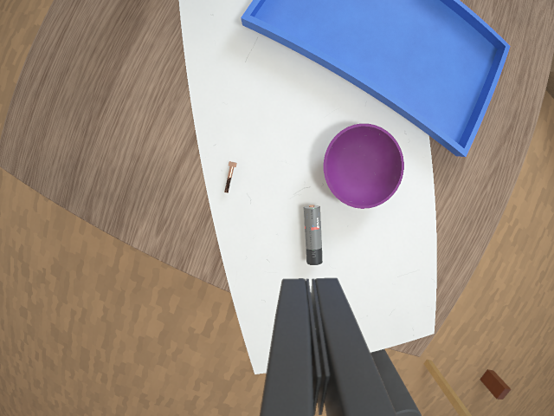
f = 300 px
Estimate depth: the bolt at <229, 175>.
Estimated at 32.1cm.

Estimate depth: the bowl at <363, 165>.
Estimated at 32.5cm.

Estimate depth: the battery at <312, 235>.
Estimated at 32.4cm.

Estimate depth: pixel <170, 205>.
Estimated at 33.3cm.

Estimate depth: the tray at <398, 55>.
Estimated at 30.2cm.

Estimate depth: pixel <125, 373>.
Estimated at 140.9cm.

